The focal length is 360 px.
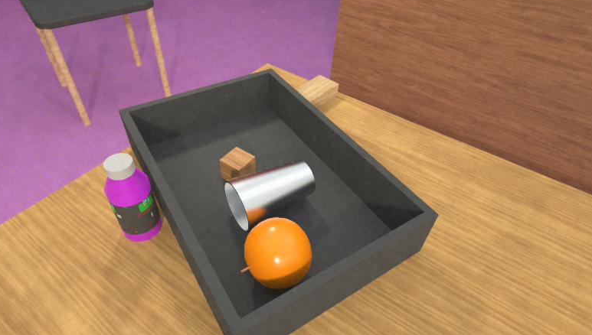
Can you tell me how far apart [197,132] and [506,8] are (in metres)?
0.69

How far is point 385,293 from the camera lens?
1.409 feet

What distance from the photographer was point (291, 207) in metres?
0.51

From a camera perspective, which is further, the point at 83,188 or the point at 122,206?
the point at 83,188

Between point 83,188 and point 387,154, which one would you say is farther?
point 387,154

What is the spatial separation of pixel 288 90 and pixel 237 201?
0.21m

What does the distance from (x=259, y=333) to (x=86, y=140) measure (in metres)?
1.48

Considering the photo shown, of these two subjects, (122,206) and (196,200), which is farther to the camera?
(196,200)

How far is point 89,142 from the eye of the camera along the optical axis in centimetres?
151.6

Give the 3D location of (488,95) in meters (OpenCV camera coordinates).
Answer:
(0.469, -0.175, 0.897)

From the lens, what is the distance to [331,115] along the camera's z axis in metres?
0.68

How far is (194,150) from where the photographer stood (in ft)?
1.92

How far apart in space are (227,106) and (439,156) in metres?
0.37

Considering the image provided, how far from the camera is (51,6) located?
4.509 feet

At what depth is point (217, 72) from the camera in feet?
6.49

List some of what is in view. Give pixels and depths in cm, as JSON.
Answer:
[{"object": "cup", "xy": [267, 192], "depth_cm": 44.7}, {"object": "bottle", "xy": [131, 198], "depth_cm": 40.7}, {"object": "cube", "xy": [237, 164], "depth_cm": 51.6}]

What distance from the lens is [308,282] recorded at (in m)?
0.35

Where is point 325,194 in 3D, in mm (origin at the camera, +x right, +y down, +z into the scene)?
(43, 39, 532)
